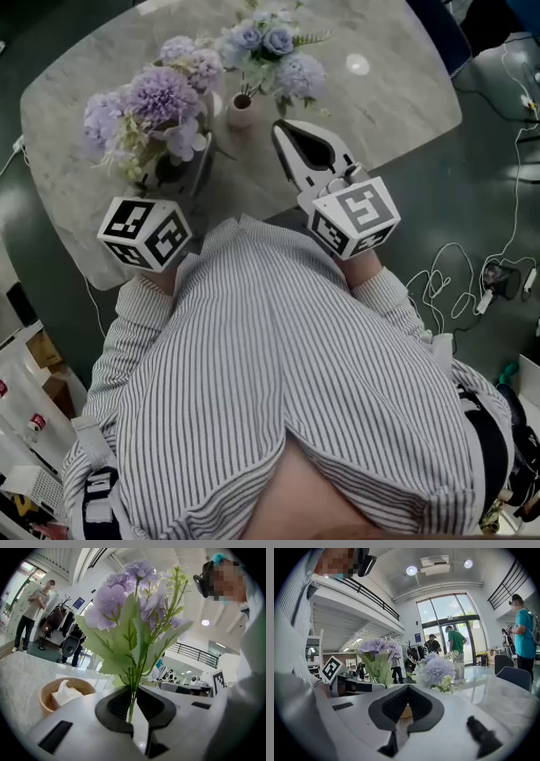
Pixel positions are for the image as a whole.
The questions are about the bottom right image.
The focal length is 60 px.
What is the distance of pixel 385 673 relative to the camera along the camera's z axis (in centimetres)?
18.4

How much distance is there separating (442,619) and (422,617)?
114.6cm

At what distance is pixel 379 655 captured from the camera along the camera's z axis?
0.544 ft

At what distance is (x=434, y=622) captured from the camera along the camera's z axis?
10.344 ft

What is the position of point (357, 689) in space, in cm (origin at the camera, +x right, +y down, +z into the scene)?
(-12.3, 8.7, 11.7)

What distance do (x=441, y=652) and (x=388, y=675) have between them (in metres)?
3.434

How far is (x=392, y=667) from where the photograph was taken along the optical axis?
245.8 cm

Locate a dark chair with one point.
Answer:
(518, 678)

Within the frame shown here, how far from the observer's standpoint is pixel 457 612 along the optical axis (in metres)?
2.600

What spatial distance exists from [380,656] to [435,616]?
398.5cm

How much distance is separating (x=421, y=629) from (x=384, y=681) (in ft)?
11.218

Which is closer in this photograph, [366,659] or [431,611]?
[366,659]

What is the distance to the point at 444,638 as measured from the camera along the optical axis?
306.0 centimetres

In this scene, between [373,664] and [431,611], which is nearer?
[373,664]

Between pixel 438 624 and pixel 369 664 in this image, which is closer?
pixel 369 664

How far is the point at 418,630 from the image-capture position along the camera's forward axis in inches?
128.10

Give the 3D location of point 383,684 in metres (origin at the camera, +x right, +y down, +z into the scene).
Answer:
(-0.068, 0.086, 0.157)

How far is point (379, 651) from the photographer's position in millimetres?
167
